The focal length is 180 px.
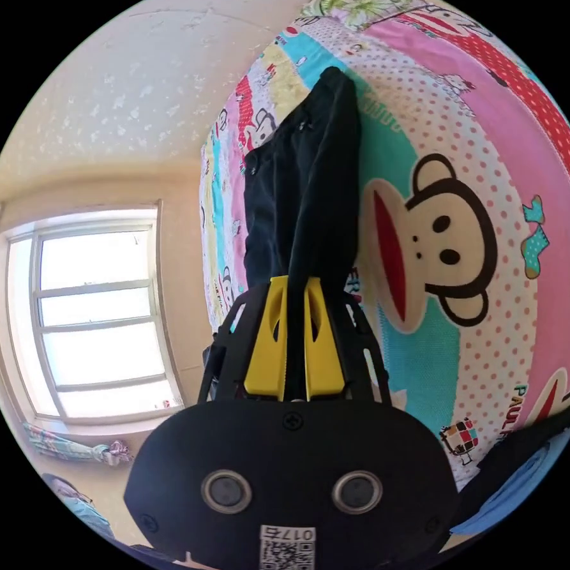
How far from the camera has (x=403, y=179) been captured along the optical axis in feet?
0.50

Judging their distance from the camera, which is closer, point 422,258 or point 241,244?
point 422,258

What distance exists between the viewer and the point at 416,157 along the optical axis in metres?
0.13

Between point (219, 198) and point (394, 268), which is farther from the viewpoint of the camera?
point (219, 198)

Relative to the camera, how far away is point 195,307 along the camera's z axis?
1149 mm

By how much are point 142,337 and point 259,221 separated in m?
1.38

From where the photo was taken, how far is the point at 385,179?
16.6 cm

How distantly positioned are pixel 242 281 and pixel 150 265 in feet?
3.68

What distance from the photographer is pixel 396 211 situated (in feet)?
0.54

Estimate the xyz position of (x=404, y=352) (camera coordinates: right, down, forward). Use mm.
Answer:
(138, 79, 172)

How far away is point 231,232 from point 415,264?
493 mm

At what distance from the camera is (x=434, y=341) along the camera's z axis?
5.70 inches

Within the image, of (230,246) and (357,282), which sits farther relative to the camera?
(230,246)

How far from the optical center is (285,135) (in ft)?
0.82

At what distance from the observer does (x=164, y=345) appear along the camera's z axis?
1.05 metres

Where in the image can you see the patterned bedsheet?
[484,181]

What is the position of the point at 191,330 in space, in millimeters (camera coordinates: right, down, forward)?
(-648, 310, 1123)

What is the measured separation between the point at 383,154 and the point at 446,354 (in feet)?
0.78
